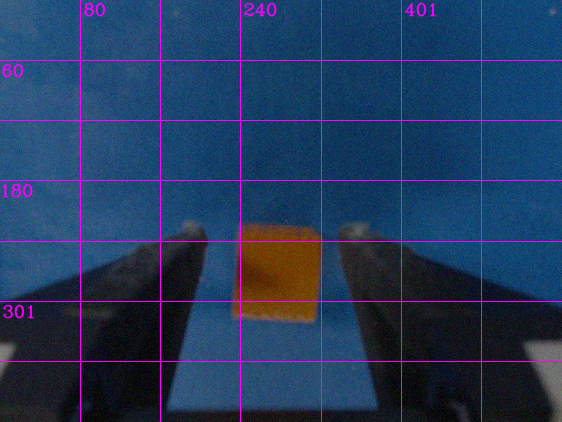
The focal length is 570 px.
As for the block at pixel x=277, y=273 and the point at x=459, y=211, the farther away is the point at x=459, y=211.
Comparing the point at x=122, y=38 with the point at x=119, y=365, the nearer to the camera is the point at x=119, y=365.
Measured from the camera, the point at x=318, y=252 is seventeen centimetres away.
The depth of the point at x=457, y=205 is nineteen centimetres.
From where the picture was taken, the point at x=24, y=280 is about nineteen centimetres away.
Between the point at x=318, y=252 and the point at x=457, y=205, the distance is six centimetres.
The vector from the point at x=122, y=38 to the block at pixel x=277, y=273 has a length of nine centimetres.
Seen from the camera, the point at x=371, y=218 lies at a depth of nineteen centimetres.
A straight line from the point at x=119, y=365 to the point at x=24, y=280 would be eleven centimetres long.
